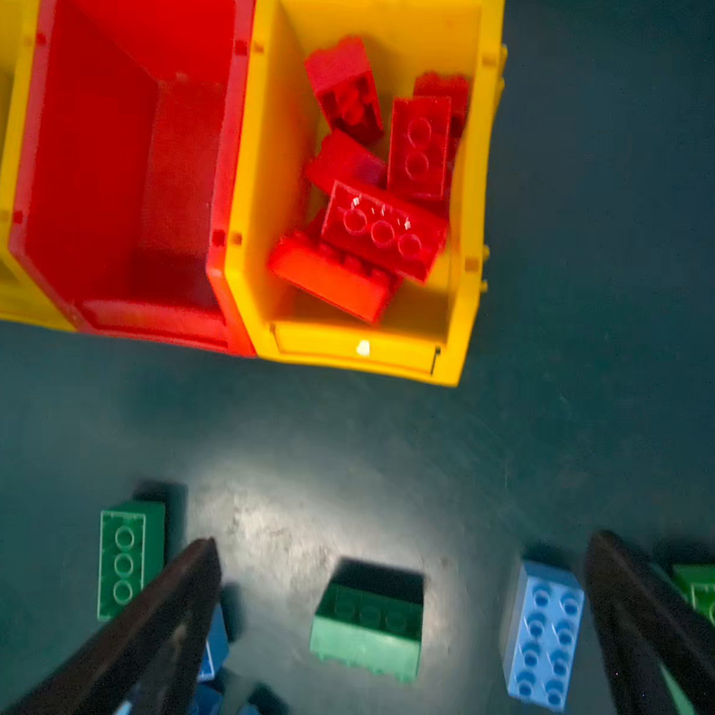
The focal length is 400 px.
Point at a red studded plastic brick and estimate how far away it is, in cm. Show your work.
Pixel: (375, 227)
Edges: (329, 205), (438, 254)
Size in the image = √((438 - 329)² + (254 - 205)²) = 120 px
True size ≈ 6.4 cm
Distance from the camera = focal length · true size / size in the image = 400 · 6.4 / 120 = 21.3 cm
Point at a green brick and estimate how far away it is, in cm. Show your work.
Pixel: (367, 627)
Edges: (314, 619), (420, 645)
Size in the image = √((420 - 314)² + (645 - 619)²) = 109 px
True size ≈ 6.2 cm
Distance from the camera = focal length · true size / size in the image = 400 · 6.2 / 109 = 22.8 cm
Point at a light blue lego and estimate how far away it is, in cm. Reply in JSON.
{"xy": [549, 594], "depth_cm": 22.7}
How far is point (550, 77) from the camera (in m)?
0.255
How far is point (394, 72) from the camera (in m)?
0.229
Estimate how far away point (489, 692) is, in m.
0.250
